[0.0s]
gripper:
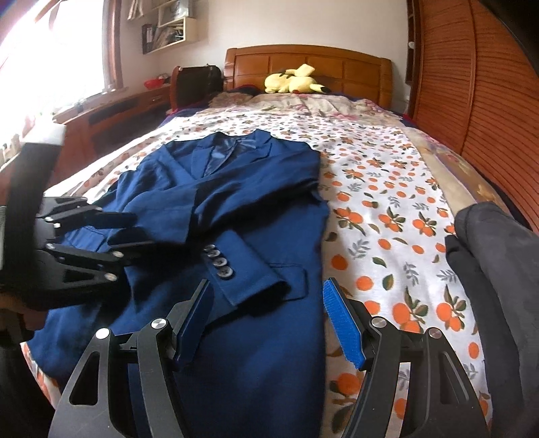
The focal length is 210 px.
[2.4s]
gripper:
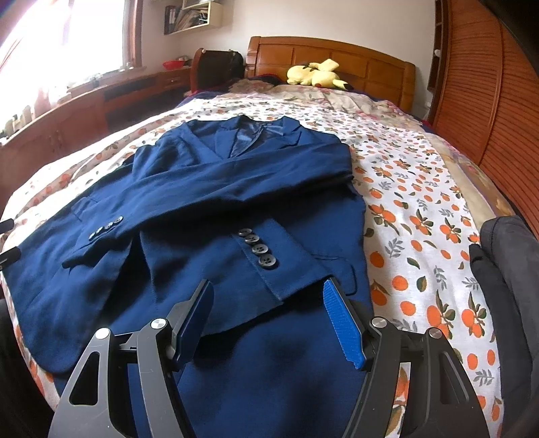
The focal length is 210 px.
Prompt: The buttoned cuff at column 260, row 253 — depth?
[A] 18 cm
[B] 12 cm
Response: [A] 18 cm

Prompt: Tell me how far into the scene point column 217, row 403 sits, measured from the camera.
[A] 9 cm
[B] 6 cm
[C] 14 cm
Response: [A] 9 cm

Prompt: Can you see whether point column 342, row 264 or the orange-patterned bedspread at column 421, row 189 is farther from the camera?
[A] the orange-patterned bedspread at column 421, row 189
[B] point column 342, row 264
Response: [A] the orange-patterned bedspread at column 421, row 189

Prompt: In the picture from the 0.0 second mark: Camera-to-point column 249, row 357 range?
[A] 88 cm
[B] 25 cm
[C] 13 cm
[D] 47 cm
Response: [C] 13 cm

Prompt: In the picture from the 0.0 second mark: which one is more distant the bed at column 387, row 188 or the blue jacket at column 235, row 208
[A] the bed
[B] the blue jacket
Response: [A] the bed

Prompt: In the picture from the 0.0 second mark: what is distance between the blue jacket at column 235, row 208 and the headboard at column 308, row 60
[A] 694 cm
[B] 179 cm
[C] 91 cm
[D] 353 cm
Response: [B] 179 cm

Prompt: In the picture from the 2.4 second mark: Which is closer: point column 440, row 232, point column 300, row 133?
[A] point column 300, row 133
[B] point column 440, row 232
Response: [B] point column 440, row 232

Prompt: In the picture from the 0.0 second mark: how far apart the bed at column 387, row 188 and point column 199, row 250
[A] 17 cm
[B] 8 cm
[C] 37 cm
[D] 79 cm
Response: [C] 37 cm

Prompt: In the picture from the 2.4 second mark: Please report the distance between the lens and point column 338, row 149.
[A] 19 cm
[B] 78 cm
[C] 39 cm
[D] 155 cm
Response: [C] 39 cm

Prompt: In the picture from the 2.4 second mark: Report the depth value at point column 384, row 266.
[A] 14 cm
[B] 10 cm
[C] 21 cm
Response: [C] 21 cm

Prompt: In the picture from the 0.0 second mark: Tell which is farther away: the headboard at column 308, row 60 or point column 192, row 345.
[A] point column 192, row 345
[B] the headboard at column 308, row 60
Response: [B] the headboard at column 308, row 60

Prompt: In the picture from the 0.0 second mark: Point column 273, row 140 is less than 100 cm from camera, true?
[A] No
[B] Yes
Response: [B] Yes

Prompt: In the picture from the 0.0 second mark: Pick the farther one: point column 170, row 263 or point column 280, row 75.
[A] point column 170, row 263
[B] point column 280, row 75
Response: [B] point column 280, row 75

